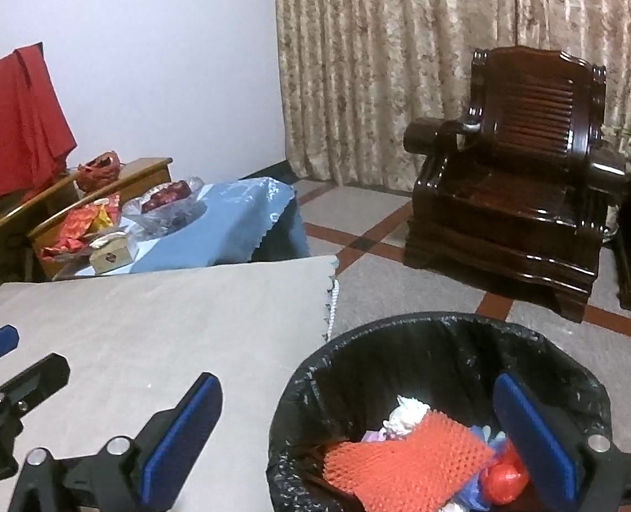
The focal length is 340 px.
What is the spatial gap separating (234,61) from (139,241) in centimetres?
186.7

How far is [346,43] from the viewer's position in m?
1.99

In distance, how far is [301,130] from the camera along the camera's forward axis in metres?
2.59

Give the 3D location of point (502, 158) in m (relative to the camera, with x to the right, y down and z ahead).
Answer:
(0.909, -0.500, 1.440)

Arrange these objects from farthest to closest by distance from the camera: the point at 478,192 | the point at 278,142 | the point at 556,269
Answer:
the point at 278,142
the point at 478,192
the point at 556,269

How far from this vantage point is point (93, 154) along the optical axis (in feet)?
5.20

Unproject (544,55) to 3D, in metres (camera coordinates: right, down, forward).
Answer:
(1.064, -1.017, 1.147)

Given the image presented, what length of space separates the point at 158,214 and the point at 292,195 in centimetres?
46.9

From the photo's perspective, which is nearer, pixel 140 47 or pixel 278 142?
pixel 140 47

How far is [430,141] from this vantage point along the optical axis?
3.833ft

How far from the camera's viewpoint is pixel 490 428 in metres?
0.37

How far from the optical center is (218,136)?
2246mm

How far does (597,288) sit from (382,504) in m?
1.42

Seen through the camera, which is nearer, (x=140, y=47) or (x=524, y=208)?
(x=524, y=208)

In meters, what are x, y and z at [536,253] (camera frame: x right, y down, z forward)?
(0.782, -0.020, 1.021)

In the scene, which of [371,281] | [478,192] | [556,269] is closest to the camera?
[556,269]

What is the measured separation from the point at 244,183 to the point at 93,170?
869 mm

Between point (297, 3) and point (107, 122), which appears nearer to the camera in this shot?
point (107, 122)

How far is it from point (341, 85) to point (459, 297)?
5.609 feet

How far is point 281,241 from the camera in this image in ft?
3.97

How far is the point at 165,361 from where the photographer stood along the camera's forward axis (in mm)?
456

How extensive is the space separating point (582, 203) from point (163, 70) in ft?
7.60

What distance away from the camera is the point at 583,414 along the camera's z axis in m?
0.23
